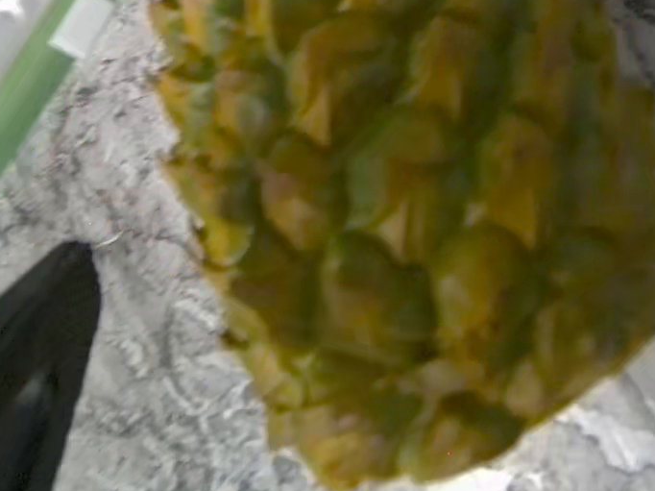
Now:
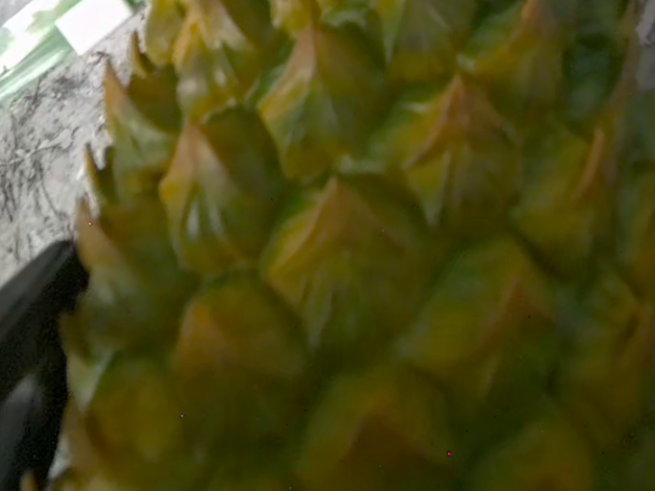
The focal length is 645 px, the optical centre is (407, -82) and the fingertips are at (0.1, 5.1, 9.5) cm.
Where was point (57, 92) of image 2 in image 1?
[80, 101]
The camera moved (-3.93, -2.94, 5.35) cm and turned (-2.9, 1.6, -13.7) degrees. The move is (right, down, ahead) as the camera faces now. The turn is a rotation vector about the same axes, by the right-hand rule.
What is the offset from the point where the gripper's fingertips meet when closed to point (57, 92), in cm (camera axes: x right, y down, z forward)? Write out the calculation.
In image 1: (80, 101)
Lens distortion: small
Without the rotation = (80, 101) rotated by (2.9, -1.6, 13.7) degrees = (30, -16)
Disparity in y = -16 − 92 = -108 px
Pixels from centre = -16 − (-82) = 66 px
Depth = (focal length × move down − pixels from centre × move ahead) ÷ disparity = (645 × (-2.94) − 66 × 5.35) ÷ (-108) = (-1896.3 − 353.1) ÷ (-108) = -2249.4 ÷ (-108) = 20.8 cm
Right of the camera ≈ -11.3 cm
Down from the camera ≈ 5.2 cm
Offset = (right, down, depth) − fingertips = (-11.3, 5.2, 20.8) − (0.1, 5.1, 9.5) = (-11.4, 0.1, 11.3) cm
Between the fingers? no
